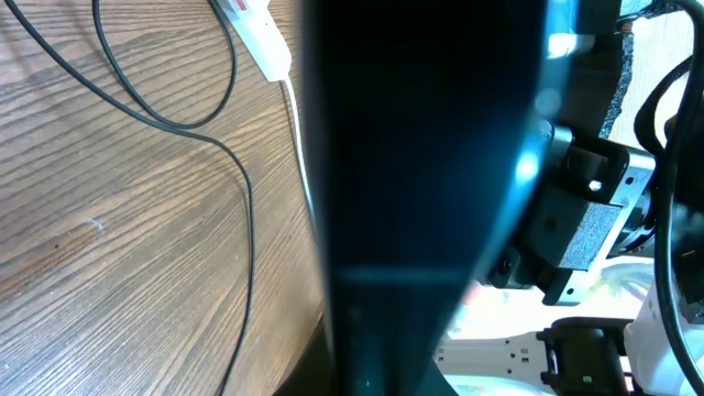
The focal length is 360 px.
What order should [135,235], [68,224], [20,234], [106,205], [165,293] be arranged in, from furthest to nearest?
[165,293]
[135,235]
[106,205]
[68,224]
[20,234]

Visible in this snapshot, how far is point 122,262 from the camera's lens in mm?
309

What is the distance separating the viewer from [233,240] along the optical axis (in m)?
0.442

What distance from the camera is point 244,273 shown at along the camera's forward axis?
0.458 m

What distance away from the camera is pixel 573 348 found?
37.8 cm

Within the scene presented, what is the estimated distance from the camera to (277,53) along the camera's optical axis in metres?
0.510

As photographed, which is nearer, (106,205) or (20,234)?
(20,234)

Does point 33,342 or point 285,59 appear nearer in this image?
point 33,342

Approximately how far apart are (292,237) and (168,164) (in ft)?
0.810

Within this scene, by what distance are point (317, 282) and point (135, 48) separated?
0.444 meters

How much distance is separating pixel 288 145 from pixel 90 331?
36.4 centimetres

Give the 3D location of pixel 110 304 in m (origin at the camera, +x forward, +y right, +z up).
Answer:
(0.297, -0.203, -0.088)

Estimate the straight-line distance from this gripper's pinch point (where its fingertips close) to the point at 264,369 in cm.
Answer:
45.2

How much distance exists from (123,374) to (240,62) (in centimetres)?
37.5

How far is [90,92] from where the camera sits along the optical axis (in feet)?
0.955

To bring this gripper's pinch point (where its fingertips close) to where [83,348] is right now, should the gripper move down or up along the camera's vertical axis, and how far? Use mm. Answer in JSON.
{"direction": "down", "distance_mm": 83}

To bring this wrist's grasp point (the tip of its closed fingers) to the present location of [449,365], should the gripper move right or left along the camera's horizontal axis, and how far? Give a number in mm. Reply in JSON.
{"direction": "right", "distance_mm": 118}

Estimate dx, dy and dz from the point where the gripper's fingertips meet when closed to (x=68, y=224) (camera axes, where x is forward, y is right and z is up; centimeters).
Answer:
(17.6, -21.7, 1.4)

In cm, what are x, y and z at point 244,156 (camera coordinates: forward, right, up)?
(47.1, -14.2, 5.5)

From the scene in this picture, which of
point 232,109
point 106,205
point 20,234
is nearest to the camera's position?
point 20,234

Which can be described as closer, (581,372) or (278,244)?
(581,372)

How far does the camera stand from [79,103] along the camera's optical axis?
0.928ft

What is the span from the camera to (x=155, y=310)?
336 mm

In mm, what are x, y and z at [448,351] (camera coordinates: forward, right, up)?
(442, 118, -189)

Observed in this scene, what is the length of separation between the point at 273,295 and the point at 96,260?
25.9 cm

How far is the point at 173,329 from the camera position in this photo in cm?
35.3

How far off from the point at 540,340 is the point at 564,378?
0.044 metres
